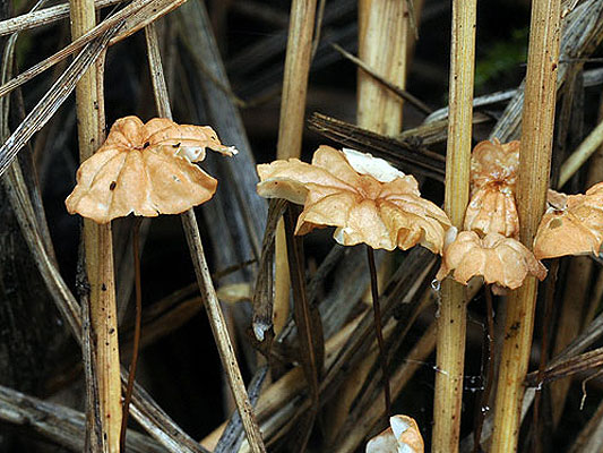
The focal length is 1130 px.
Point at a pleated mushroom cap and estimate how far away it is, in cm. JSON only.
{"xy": [356, 201], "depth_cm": 6.0}
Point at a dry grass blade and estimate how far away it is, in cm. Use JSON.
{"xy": [214, 307], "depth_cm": 6.7}
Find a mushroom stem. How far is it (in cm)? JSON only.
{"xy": [136, 338], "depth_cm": 6.5}
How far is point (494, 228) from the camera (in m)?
0.062
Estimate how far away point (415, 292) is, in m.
0.075
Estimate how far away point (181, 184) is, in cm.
5.8
